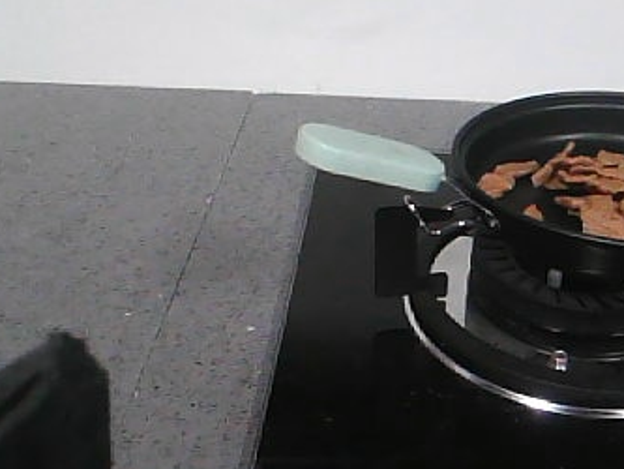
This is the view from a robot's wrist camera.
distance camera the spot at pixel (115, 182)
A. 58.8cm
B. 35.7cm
A
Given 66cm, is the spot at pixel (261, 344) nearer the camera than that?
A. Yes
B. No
A
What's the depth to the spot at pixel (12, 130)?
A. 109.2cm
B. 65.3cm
B
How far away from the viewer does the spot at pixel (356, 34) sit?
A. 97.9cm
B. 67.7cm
B
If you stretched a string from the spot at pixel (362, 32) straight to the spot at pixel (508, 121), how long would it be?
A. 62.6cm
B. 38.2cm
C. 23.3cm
C
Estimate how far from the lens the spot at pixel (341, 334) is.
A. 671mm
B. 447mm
B
